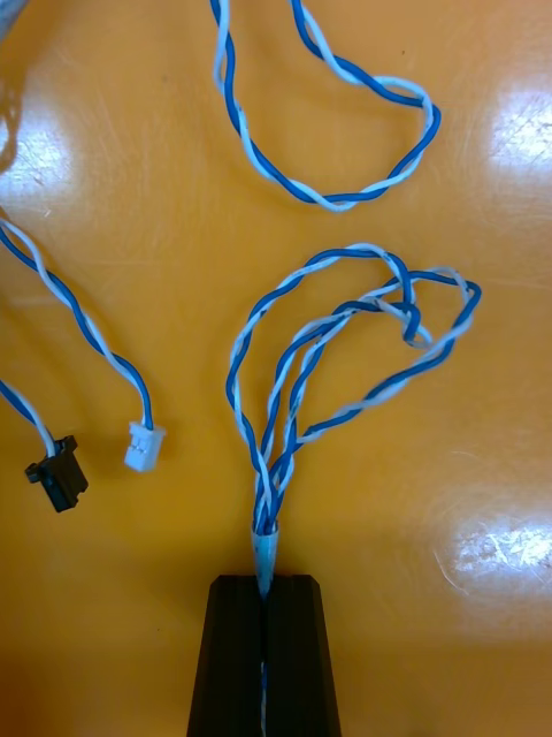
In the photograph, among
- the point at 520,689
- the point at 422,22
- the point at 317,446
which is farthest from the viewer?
the point at 520,689

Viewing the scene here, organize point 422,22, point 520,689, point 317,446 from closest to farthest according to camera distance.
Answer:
point 422,22
point 317,446
point 520,689

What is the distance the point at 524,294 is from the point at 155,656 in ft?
0.367

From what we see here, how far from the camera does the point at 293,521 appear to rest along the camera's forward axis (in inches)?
3.73

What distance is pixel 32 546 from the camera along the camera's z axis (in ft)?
0.316

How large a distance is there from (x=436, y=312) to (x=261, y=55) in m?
0.050

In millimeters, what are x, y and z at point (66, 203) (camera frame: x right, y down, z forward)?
(-33, -27, 74)

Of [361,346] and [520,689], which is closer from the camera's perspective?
[361,346]

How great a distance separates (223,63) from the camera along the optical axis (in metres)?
0.067

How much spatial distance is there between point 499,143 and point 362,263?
0.092 ft

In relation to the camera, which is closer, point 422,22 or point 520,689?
point 422,22

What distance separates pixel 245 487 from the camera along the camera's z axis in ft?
0.302

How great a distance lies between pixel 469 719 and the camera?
0.374ft

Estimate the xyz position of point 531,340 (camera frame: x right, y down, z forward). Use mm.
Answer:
(49, -5, 82)

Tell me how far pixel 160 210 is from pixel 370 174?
3.5 cm

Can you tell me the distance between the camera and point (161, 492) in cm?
9.2

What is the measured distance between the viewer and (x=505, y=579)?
0.100 meters

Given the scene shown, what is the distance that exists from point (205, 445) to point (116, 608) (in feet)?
0.154

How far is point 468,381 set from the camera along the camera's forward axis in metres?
0.085

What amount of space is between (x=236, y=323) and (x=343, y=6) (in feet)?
0.165

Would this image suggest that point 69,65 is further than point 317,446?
No

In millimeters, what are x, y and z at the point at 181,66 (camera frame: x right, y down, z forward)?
(-13, -46, 68)

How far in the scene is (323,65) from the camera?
2.68 inches
